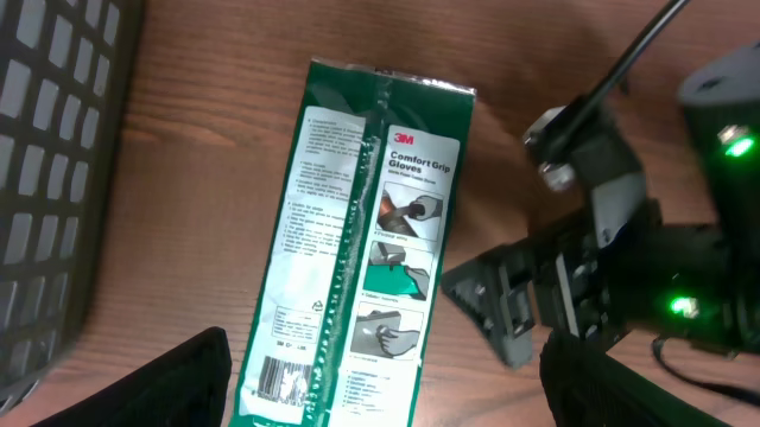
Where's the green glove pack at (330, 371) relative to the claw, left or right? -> That's left.
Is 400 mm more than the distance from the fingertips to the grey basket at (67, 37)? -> yes
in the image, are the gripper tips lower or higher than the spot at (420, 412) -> In the image, the gripper tips appear higher than the spot at (420, 412).
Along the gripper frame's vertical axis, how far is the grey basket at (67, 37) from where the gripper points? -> The up/down offset of the grey basket at (67, 37) from the tool axis, in the gripper frame, is 67 mm up.
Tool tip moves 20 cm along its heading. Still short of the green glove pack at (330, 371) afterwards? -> no
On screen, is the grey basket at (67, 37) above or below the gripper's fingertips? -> The grey basket at (67, 37) appears above the gripper's fingertips in the shot.
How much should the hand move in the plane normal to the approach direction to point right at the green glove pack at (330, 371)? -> Shift 41 mm to the left and 171 mm down.
